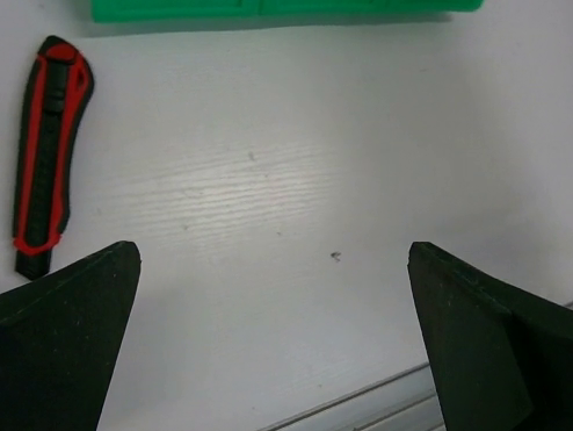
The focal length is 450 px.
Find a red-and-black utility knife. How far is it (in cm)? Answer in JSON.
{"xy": [59, 90], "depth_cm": 29.2}
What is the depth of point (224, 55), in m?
0.361
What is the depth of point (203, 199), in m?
0.342
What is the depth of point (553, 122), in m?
0.520
